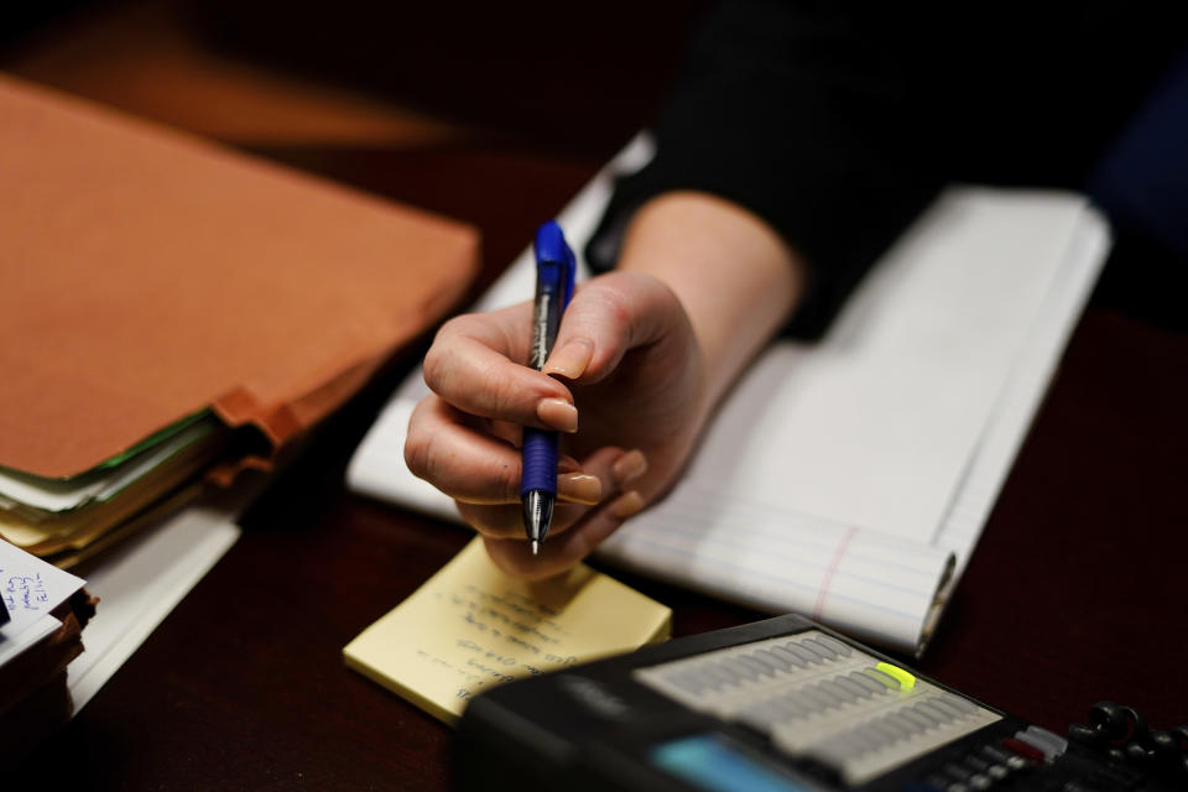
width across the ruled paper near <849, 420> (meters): 0.21
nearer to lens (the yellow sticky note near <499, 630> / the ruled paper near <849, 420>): yellow sticky note
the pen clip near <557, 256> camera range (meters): 0.53
